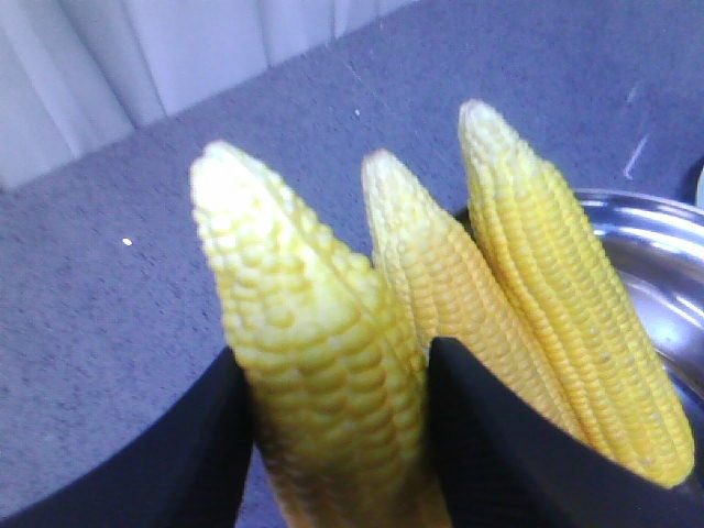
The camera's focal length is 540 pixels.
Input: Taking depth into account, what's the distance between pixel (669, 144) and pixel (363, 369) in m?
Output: Approximately 0.440 metres.
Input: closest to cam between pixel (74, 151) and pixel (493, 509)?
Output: Pixel (493, 509) is closer.
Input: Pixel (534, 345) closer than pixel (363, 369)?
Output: no
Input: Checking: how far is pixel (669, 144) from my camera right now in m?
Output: That's 0.440 metres.
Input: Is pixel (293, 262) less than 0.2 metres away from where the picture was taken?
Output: yes
